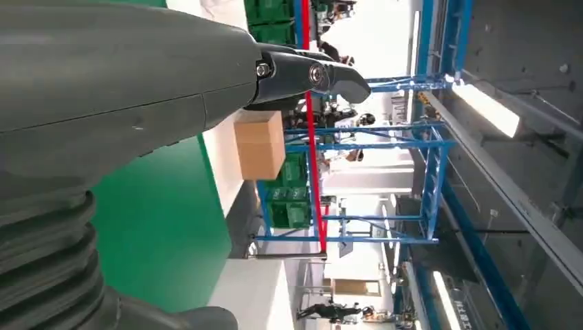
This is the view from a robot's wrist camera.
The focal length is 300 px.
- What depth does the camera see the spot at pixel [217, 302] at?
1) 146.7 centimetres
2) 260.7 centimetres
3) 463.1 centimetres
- 1)
